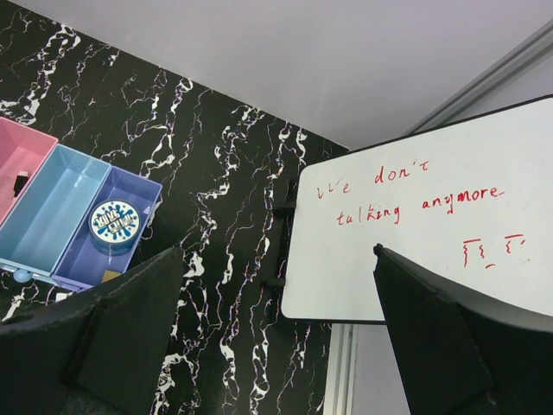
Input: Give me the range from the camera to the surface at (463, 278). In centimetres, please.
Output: about 40.3 centimetres
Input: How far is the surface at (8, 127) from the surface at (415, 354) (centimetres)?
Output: about 56.0 centimetres
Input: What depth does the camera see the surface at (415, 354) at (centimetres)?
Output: about 10.6 centimetres
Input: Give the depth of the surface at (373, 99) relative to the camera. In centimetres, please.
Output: about 63.1 centimetres
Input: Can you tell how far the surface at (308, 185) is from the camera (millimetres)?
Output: about 636 millimetres
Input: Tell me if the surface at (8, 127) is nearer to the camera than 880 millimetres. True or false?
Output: true
